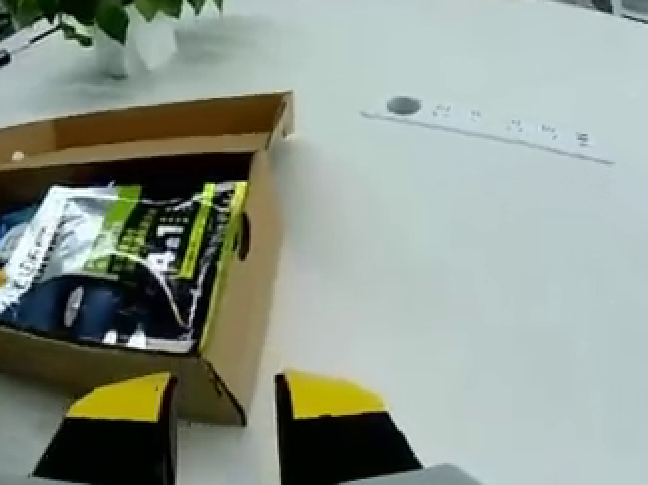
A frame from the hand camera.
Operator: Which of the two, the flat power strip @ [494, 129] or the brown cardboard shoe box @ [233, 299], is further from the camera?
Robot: The flat power strip, I'd say.
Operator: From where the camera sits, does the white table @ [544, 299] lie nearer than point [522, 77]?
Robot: yes
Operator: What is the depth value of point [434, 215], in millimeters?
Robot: Somewhere near 342mm.
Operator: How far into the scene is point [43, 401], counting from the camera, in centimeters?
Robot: Somewhere near 23.9cm.
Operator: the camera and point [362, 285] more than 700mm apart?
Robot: no
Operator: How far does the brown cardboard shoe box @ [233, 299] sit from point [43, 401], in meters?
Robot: Best guess: 0.176m.
